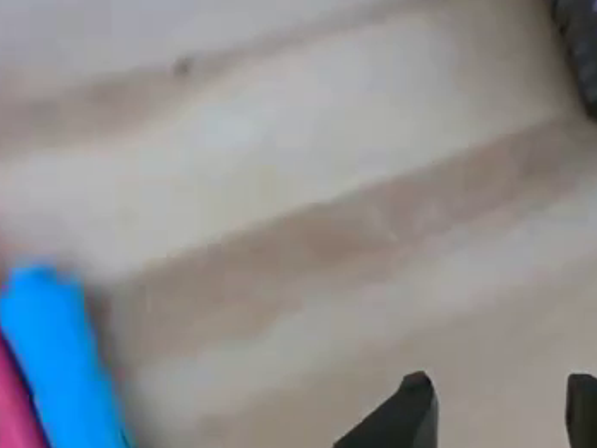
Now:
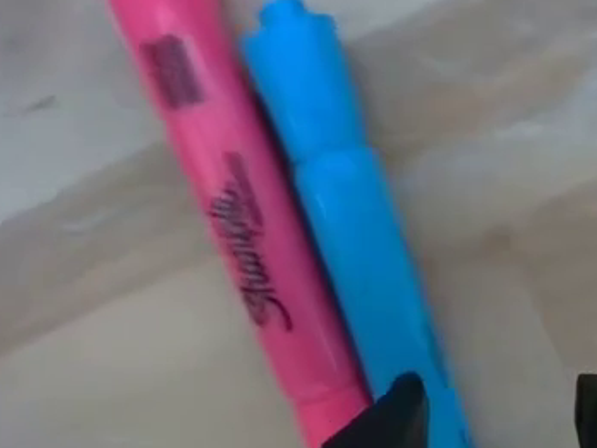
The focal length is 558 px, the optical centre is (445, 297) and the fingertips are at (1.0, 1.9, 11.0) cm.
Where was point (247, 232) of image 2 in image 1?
out of view
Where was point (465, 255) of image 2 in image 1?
[181, 442]
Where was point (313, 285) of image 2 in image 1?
out of view
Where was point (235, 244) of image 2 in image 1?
out of view
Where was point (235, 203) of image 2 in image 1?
out of view
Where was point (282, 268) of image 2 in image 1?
out of view
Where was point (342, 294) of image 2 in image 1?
out of view
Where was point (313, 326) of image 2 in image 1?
out of view
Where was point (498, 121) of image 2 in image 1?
[212, 343]
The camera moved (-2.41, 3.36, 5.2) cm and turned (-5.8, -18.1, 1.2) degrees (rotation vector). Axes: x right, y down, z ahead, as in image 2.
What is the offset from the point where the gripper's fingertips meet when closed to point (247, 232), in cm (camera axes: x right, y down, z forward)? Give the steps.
Same point in image 1: out of view, so can't triangulate
Estimated depth ≈ 10.7 cm
Right of the camera = (x - centre x) · depth / focal length = (247 - 445) · 10.7 / 558 = -3.8 cm
Down from the camera = (y - centre y) · depth / focal length = (232 - 297) · 10.7 / 558 = -1.2 cm
Offset = (right, down, depth) - fingertips = (-3.8, -1.2, 10.7) - (1.0, 1.9, 11.0) = (-4.8, -3.1, -0.3) cm
Is that point where the fingertips would close? no
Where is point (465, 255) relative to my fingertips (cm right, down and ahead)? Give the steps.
Same point in image 1: (181, 442)
Lens distortion: small
Corrected for the turn = (181, 442) rotated by (5.8, 18.1, -1.2) degrees = (380, 376)
Shift in y = 376 - 255 = 121 px
Pixels from centre = 376 - 297 = 79 px
Depth = (focal length · move down - pixels from centre · move ahead) / shift = (558 · 3.36 - 79 · 5.2) / 121 = (1874.88 - 410.8) / 121 = 1464.08 / 121 = 12.1 cm
Right of the camera = (x - centre x) · depth / focal length = (465 - 445) · 12.1 / 558 = 0.4 cm
Down from the camera = (y - centre y) · depth / focal length = (255 - 297) · 12.1 / 558 = -0.9 cm
Offset = (right, down, depth) - fingertips = (0.4, -0.9, 12.1) - (1.0, 1.9, 11.0) = (-0.6, -2.8, 1.1) cm
Is that point where the fingertips would close? no
